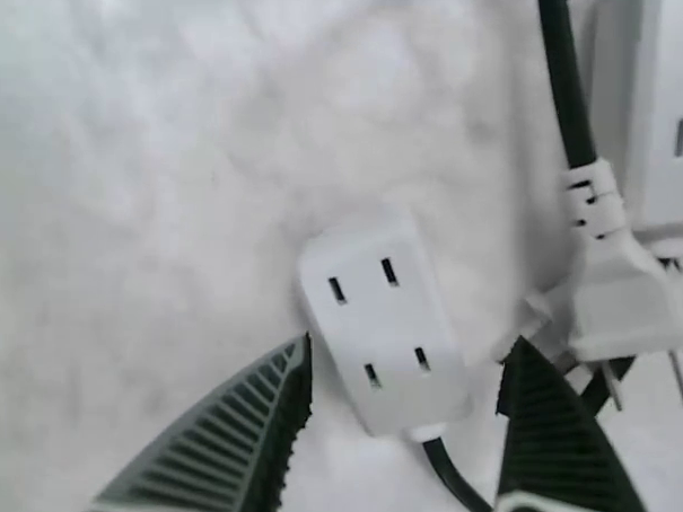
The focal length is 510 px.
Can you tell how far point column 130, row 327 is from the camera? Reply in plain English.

0.130 meters, roughly.

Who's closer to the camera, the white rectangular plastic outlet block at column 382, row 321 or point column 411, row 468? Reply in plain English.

That's the white rectangular plastic outlet block at column 382, row 321.

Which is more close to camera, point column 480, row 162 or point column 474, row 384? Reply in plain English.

Pretty sure it's point column 480, row 162.

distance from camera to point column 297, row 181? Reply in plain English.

0.115 meters or so.

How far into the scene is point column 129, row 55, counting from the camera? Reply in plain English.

Estimated at 0.106 meters.

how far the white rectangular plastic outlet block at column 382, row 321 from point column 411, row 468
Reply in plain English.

0.052 meters or so.

